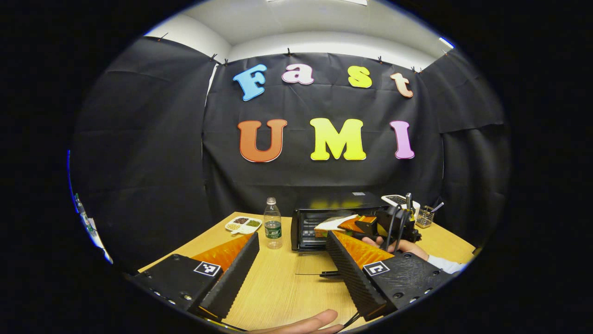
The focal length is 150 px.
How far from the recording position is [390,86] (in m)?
0.73

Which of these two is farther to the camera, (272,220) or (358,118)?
(358,118)

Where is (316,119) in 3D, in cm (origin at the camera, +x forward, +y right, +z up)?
(84.8, 12.9, 34.9)

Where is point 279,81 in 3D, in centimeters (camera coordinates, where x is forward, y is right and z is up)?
(84.5, -10.6, 69.0)

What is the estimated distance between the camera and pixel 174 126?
1.879ft

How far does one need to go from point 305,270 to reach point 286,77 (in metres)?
1.19

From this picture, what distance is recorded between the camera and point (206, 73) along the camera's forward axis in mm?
684

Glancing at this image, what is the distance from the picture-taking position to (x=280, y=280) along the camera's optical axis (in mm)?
286

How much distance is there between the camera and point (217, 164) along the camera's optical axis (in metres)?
0.81

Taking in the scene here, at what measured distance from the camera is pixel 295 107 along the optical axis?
857mm

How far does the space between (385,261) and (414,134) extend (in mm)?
1046

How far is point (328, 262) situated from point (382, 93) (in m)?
1.11

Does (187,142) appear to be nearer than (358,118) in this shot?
Yes

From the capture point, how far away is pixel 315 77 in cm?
84.7

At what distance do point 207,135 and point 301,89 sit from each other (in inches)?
27.34

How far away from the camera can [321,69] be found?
840 mm

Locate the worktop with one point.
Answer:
(273, 287)

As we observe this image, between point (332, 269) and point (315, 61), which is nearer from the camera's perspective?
point (332, 269)
